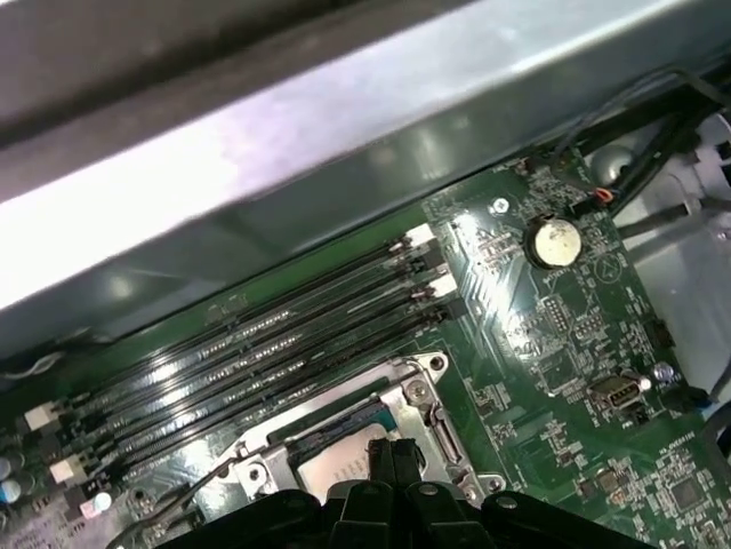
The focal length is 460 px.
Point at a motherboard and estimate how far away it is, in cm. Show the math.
Pixel: (481, 325)
Endpoints: (82, 353), (673, 353)
Span in the image = 673 - 82 = 591 px
True span ≈ 24.2 cm
Depth = focal length * true span / span in the image = 460 * 24.2 / 591 = 18.8 cm
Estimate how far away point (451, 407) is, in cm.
18.4
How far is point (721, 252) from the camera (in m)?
0.212
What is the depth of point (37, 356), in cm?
14.6
